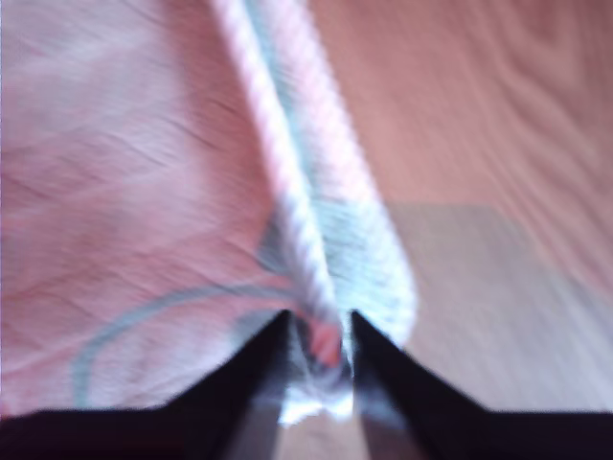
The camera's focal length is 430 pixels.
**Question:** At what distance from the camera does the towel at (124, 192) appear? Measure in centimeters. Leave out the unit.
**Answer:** 14.3

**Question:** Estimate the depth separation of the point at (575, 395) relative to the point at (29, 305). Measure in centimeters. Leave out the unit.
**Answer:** 3.3

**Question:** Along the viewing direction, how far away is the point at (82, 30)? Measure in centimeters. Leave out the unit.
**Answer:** 13.4

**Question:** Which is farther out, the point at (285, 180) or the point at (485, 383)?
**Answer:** point at (485, 383)

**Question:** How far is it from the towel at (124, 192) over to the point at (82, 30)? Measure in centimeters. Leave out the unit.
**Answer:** 5.1

